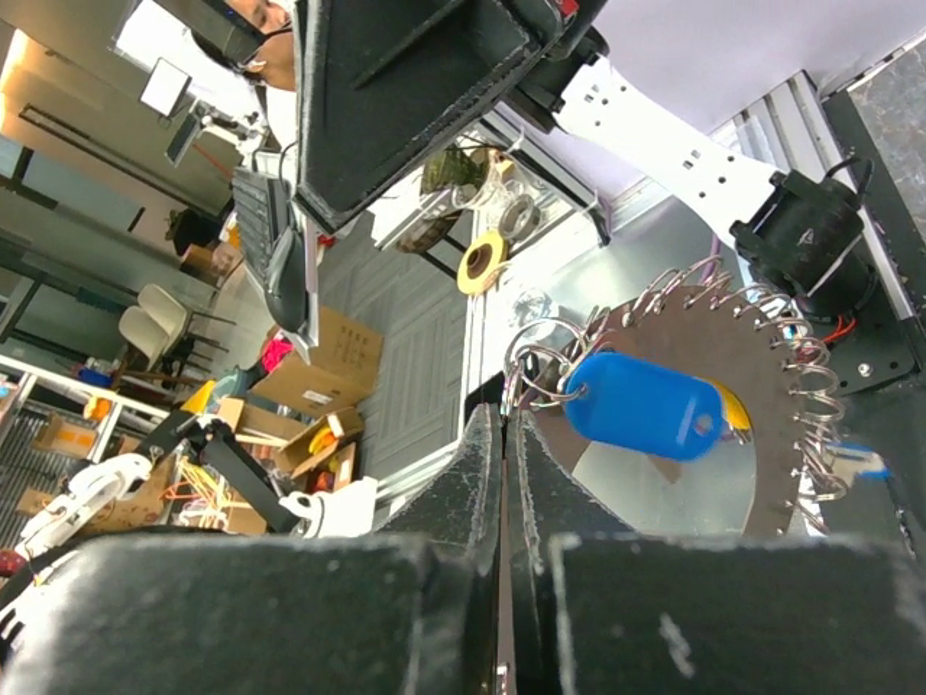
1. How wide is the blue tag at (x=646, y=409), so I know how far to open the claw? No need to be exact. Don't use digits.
two centimetres
